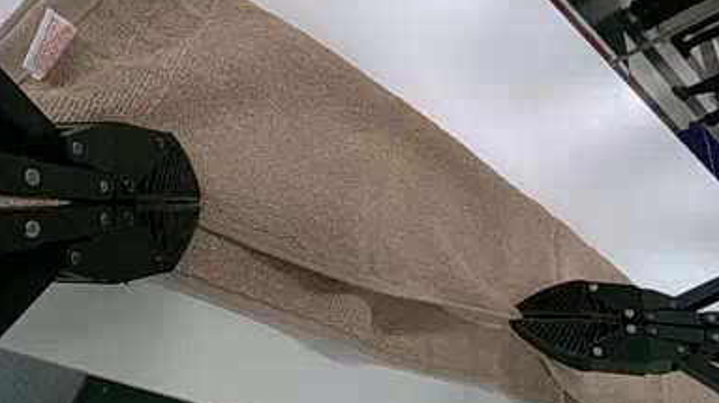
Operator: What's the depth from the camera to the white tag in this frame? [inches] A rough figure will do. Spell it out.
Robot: seven inches
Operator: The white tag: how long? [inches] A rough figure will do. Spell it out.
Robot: one inch
